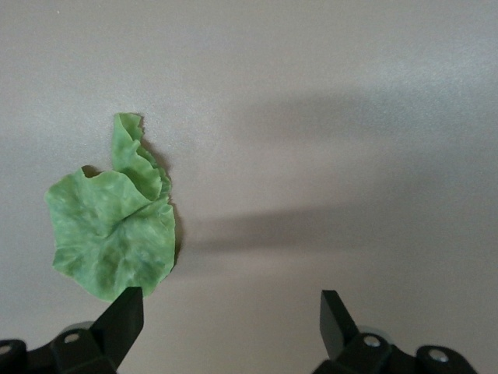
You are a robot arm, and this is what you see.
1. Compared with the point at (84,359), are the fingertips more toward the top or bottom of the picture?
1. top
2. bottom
1
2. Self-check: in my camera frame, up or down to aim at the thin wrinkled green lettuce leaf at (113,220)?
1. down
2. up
2
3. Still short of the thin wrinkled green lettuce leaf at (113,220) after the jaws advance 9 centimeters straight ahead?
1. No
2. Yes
1
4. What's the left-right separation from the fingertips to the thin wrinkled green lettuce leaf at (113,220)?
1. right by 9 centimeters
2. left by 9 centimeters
2
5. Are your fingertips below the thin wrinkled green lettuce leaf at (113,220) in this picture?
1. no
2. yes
2
